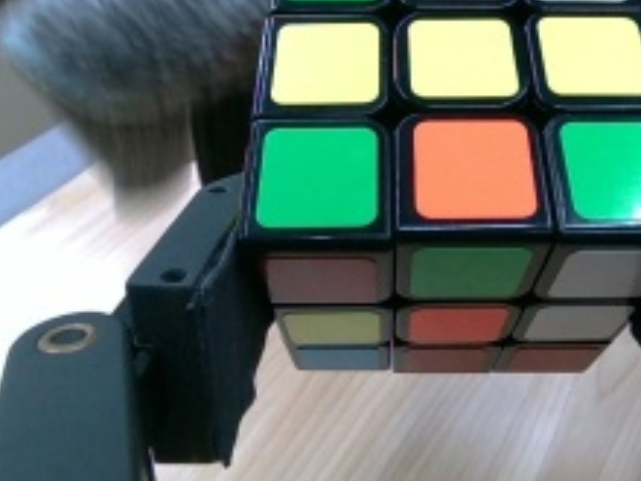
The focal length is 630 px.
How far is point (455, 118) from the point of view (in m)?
0.085

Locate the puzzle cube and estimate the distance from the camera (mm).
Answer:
(470, 132), 83 mm

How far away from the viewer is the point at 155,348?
0.076m

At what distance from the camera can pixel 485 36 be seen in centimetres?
8.9

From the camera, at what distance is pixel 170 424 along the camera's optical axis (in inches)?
3.13

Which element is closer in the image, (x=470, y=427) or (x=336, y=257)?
(x=336, y=257)

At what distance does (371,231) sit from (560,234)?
24 millimetres

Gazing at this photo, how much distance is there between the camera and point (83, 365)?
0.069 m

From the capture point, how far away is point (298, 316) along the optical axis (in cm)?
9.9

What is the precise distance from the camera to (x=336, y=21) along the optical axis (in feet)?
0.304

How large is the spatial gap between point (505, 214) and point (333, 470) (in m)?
0.207

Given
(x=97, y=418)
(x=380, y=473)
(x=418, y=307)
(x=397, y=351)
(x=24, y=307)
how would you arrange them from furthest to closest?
(x=24, y=307) > (x=380, y=473) > (x=397, y=351) > (x=418, y=307) > (x=97, y=418)

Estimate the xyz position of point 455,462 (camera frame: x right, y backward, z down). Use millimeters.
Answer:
(53, -246, 86)

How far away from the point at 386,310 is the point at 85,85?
3.67 inches

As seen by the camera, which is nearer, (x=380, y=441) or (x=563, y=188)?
(x=563, y=188)

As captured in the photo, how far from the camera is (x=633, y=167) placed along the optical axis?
7.9 centimetres

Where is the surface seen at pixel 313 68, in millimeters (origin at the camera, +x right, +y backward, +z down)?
(-1, -90, -25)

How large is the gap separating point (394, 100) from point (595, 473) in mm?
194
